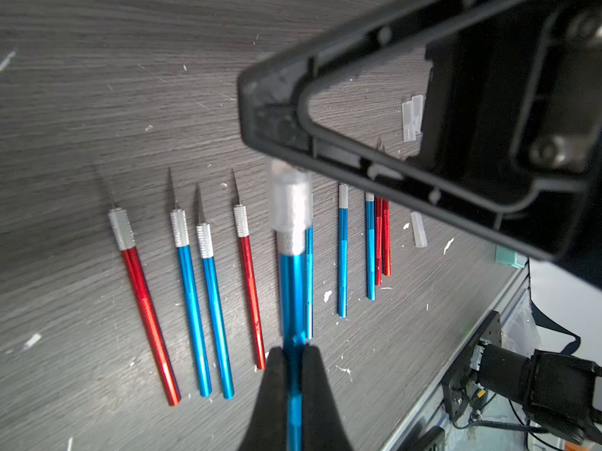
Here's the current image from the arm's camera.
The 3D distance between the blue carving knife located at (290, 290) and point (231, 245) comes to 4.2 inches.
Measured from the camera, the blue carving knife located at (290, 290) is 3.2 inches away.
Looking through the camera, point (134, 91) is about 5.4 inches away.
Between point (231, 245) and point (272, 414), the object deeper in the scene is point (231, 245).
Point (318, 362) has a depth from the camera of 3.4 inches.
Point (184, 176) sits 6.2 inches from the camera.
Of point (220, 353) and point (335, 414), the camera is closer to point (335, 414).
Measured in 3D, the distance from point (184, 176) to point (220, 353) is 4.3 inches.
